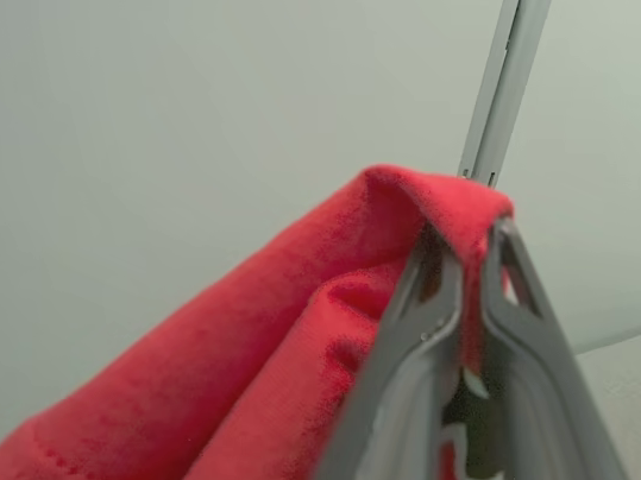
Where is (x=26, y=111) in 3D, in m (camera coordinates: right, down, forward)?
(-0.221, -0.101, 0.493)

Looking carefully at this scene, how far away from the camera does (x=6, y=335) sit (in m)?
0.562

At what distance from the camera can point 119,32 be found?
0.495 m

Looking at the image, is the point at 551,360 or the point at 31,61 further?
the point at 31,61

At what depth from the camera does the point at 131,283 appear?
598 mm

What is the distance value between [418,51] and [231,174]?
0.811ft

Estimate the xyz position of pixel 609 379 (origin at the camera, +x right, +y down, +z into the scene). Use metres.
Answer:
(0.308, 0.153, 0.582)

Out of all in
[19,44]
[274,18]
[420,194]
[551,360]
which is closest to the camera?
[551,360]

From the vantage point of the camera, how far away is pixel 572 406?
0.062 metres

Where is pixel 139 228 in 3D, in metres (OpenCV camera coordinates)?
(-0.160, -0.012, 0.577)

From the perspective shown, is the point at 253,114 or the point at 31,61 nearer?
the point at 31,61

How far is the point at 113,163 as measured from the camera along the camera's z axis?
540 millimetres

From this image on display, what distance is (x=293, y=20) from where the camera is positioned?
556mm

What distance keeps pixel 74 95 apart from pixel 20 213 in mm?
106

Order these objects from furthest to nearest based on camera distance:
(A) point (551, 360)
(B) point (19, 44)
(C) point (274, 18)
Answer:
(C) point (274, 18) > (B) point (19, 44) > (A) point (551, 360)

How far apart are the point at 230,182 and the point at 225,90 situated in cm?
9.2

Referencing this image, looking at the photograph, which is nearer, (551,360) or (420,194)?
(551,360)

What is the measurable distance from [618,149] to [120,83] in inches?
30.87

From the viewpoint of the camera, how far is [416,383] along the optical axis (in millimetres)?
71

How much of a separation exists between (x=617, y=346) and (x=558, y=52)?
0.408 meters

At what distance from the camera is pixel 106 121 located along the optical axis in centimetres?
52.2

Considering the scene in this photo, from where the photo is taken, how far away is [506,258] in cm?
8.8

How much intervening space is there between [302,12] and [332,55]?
5.4 centimetres
